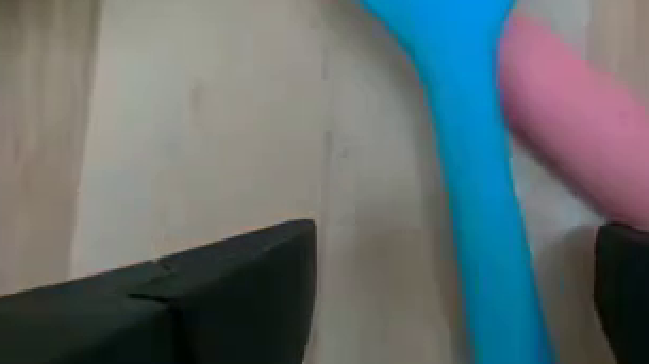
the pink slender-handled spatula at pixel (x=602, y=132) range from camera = 0.104 m
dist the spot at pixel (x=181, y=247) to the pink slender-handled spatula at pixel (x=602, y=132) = 0.072 m
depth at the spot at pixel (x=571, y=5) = 0.114 m
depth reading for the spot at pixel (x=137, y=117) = 0.123 m
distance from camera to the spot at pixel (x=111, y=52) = 0.125 m
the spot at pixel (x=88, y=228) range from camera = 0.123 m
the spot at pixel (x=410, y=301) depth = 0.114 m
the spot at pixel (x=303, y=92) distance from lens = 0.119 m
